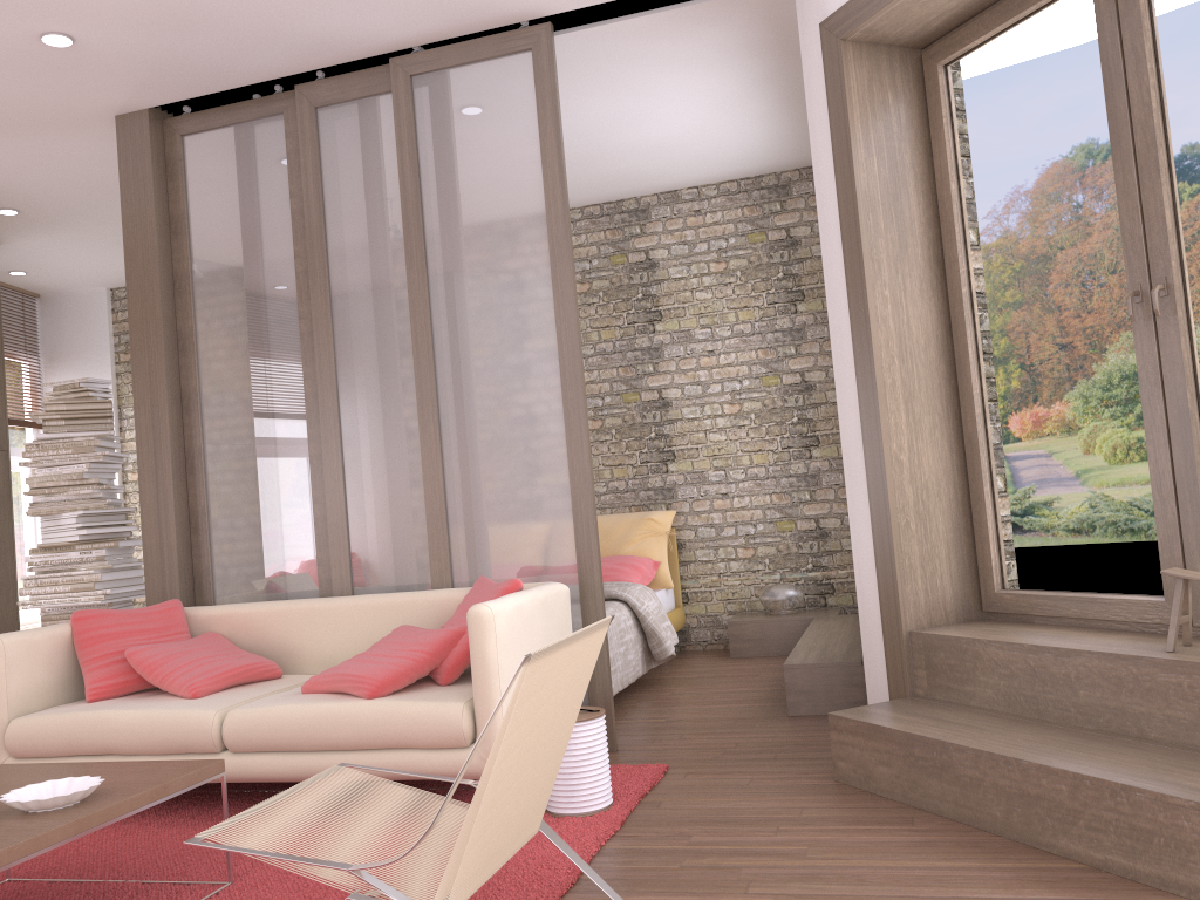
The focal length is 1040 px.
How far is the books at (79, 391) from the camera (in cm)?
615.3
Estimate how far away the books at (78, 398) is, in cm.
614.8
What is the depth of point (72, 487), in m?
6.11
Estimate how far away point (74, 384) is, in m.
6.14
